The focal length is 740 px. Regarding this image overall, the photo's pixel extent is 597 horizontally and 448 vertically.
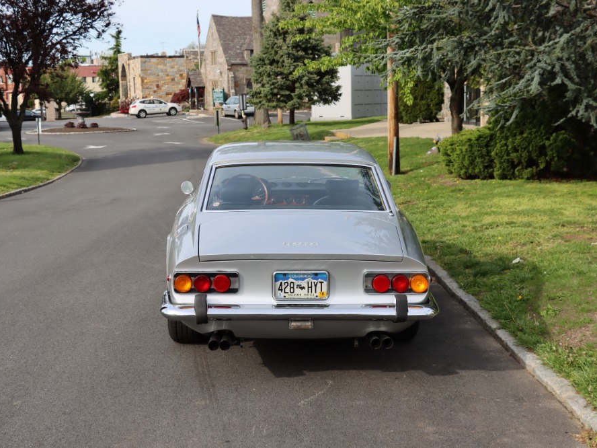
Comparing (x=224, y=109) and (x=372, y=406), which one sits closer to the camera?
(x=372, y=406)

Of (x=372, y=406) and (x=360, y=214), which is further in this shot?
(x=360, y=214)

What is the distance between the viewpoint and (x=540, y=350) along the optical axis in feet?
18.5

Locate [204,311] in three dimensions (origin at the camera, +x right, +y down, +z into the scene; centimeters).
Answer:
(-64, 59, 495)

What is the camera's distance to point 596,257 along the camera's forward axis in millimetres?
8187

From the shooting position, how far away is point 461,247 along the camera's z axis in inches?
369

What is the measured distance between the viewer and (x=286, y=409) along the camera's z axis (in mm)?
4781

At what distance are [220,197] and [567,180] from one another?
1038cm

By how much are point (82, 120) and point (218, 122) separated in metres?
13.6

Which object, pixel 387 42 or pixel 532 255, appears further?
pixel 387 42

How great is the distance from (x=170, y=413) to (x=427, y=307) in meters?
1.90

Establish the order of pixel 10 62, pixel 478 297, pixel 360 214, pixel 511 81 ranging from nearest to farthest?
pixel 360 214
pixel 478 297
pixel 511 81
pixel 10 62

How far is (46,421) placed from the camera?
460 centimetres

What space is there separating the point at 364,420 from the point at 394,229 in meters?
1.51

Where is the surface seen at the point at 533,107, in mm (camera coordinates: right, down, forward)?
(4609, -2276, 14540)

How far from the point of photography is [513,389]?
516cm

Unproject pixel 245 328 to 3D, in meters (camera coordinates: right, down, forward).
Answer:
(-0.37, 0.71, 5.03)

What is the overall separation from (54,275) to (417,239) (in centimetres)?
489

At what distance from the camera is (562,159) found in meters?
14.3

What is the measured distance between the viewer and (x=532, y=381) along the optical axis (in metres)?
5.32

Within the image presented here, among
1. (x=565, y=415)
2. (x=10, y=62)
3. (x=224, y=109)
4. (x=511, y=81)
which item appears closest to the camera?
(x=565, y=415)

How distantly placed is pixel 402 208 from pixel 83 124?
127 ft

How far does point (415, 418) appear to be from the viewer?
4.66 metres
